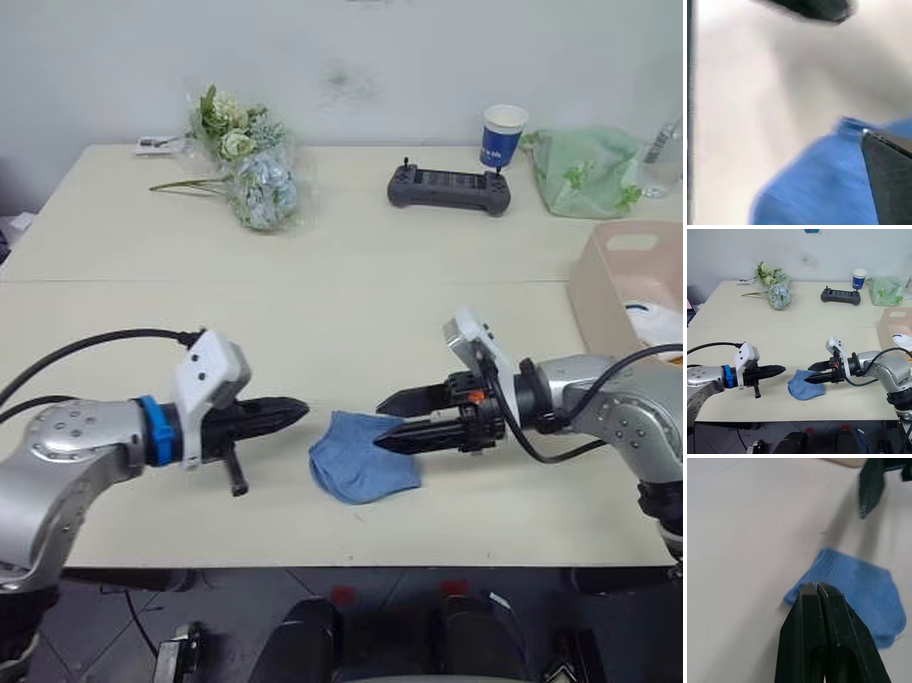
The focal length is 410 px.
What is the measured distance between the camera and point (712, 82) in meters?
0.309

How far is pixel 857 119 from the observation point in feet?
0.767

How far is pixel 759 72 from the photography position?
0.297m

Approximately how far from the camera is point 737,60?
31.4 cm

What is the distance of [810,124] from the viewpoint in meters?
0.249

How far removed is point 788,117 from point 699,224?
84mm

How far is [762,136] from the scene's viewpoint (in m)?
0.259

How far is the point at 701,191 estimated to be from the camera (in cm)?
24.9

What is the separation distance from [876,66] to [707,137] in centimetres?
11.9

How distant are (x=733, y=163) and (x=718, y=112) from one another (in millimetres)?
49

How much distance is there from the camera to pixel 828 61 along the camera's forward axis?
27.6 cm

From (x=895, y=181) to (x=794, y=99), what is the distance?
18.4 centimetres

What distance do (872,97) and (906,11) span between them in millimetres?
69

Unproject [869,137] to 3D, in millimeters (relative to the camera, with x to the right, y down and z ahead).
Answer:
(16, 6, 101)

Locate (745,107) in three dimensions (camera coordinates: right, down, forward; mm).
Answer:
(-38, -3, 281)

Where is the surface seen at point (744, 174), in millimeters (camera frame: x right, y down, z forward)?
(-34, 37, 246)

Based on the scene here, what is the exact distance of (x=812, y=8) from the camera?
14.9 cm
